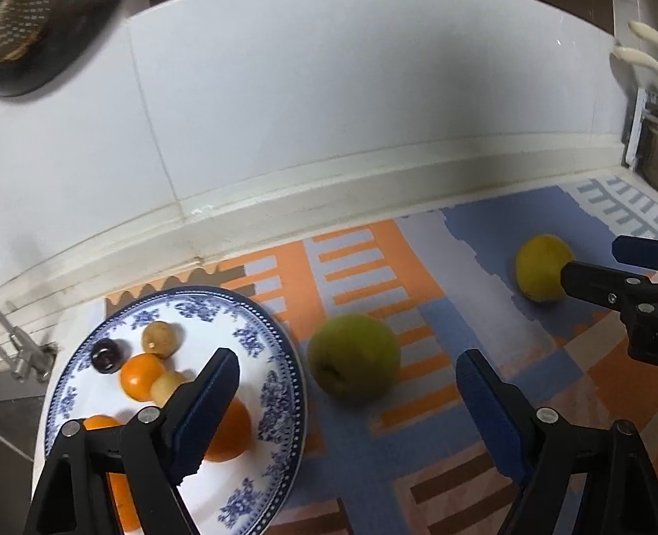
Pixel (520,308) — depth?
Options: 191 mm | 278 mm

191 mm

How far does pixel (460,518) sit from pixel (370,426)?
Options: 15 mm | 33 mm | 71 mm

71 mm

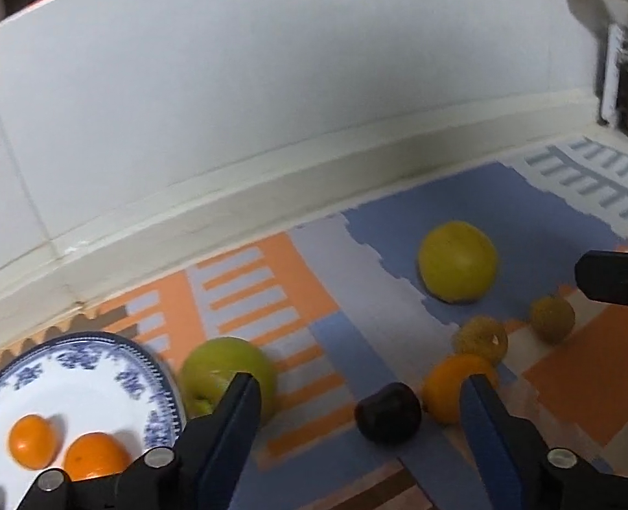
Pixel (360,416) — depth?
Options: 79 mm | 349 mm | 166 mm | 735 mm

166 mm

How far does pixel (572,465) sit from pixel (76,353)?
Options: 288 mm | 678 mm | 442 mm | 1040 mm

288 mm

